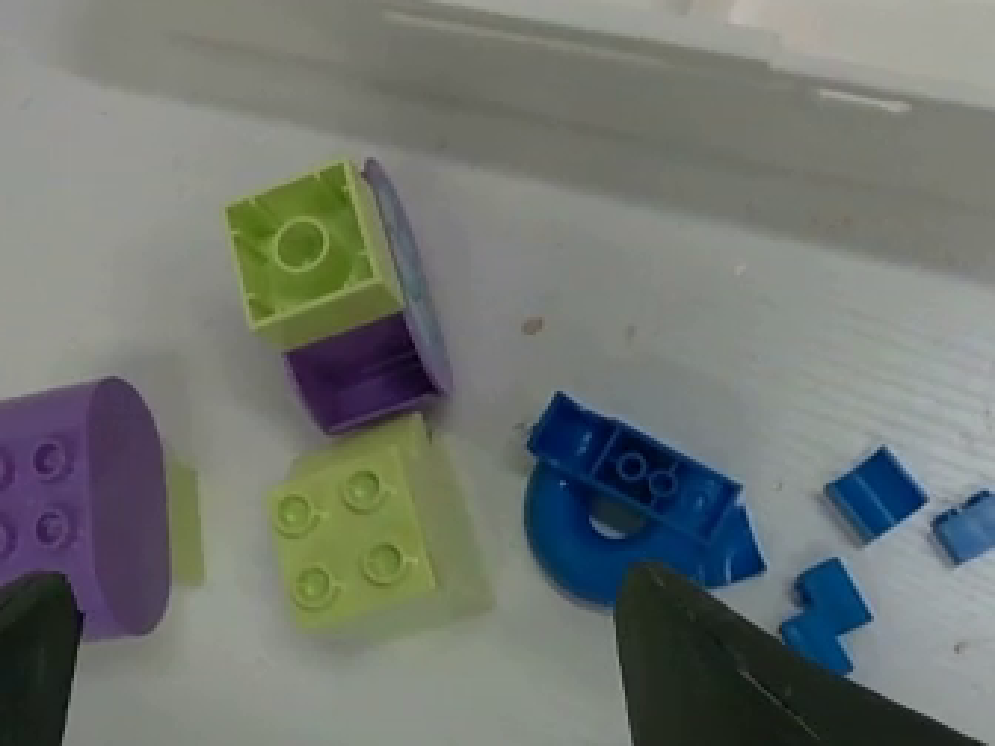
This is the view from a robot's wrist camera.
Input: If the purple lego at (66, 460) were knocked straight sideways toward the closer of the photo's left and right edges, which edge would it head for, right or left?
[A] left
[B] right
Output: A
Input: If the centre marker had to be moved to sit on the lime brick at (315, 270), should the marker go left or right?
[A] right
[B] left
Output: B
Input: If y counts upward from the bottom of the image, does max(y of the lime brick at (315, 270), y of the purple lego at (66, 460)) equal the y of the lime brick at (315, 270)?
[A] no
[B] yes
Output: B
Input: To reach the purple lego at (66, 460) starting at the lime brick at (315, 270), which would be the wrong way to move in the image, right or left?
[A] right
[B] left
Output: A
